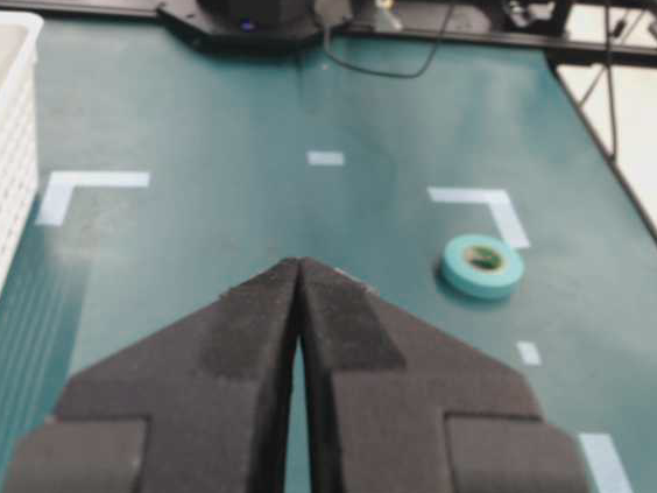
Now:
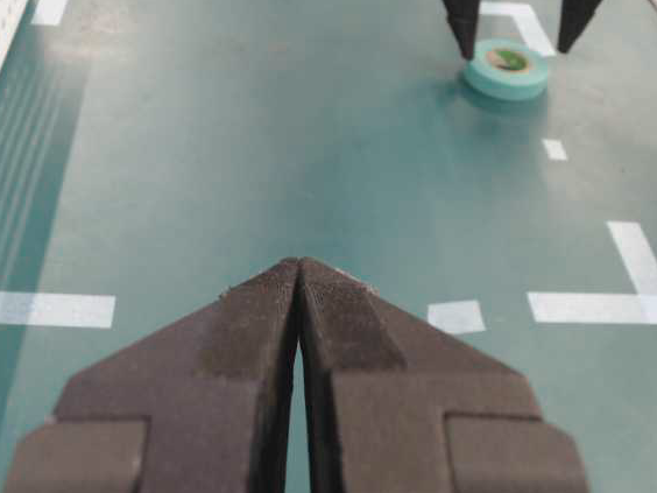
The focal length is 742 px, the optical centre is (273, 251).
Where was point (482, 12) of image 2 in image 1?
[458, 200]
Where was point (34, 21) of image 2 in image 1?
[38, 221]
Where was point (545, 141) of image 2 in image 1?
[519, 344]
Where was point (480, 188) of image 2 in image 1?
hidden
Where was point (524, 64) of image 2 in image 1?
[499, 261]
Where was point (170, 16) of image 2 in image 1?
[167, 213]
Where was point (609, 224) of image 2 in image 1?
[581, 436]
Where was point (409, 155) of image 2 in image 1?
hidden
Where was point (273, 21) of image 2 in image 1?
[263, 216]
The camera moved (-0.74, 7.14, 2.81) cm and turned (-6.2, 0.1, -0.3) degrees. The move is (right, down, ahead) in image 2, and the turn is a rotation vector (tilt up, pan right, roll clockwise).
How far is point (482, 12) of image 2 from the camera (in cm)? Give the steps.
Match in image 1: (458, 200)
Lens distortion: small
With the camera's turn undone = (458, 200) rotated by (6.2, -0.1, 0.3) degrees = (460, 119)
Shift in y = 119 − 12 = 107 px
Pixels from centre = 119 − 251 = -132 px
Depth = (focal length × move down − pixels from centre × move ahead) / shift = (742 × 7.14 − (-132) × 2.81) / 107 = (5297.88 − (-370.92)) / 107 = 5668.8 / 107 = 53.0 cm
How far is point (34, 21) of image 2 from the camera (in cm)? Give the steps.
Match in image 1: (38, 221)
Lens distortion: small
With the camera's turn undone = (38, 221) rotated by (6.2, -0.1, 0.3) degrees = (34, 139)
Shift in y = 139 − 21 = 118 px
Pixels from centre = 139 − 251 = -112 px
Depth = (focal length × move down − pixels from centre × move ahead) / shift = (742 × 7.14 − (-112) × 2.81) / 118 = (5297.88 − (-314.72)) / 118 = 5612.6 / 118 = 47.6 cm
